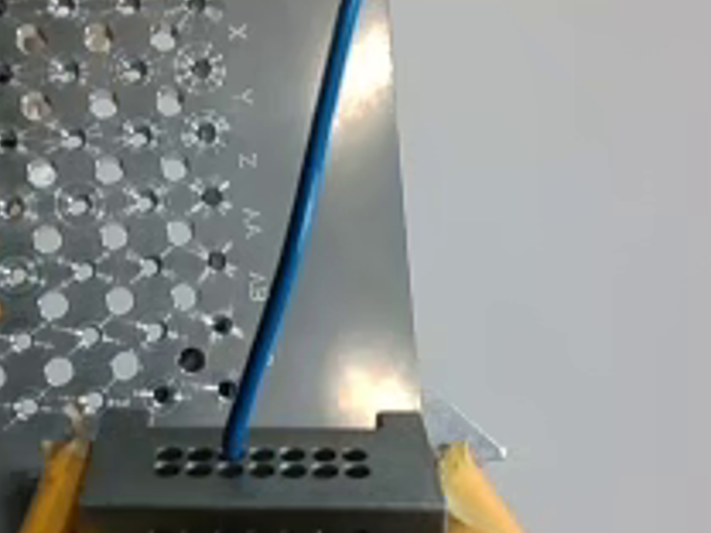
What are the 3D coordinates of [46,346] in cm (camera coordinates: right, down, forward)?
(-9.2, 2.4, 29.7)

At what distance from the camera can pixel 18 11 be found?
0.30 m

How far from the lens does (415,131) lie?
0.35m

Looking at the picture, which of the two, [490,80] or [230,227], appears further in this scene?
[490,80]

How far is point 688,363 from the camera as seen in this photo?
377mm

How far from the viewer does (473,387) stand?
358mm

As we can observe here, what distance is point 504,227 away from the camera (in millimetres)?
361

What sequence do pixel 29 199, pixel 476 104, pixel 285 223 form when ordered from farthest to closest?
pixel 476 104
pixel 285 223
pixel 29 199

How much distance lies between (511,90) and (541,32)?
0.073ft

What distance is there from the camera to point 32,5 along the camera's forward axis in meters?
0.31

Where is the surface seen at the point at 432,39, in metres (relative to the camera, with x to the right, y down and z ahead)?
(0.025, -0.075, 0.354)

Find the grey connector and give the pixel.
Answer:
[254,490]

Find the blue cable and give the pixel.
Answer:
(305,186)

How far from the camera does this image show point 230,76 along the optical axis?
1.051ft

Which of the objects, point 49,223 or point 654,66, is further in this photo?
point 654,66

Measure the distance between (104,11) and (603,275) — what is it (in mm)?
189

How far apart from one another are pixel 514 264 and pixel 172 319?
0.12 metres

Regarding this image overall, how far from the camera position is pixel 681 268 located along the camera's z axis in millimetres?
377

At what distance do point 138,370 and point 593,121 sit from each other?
17.9 centimetres
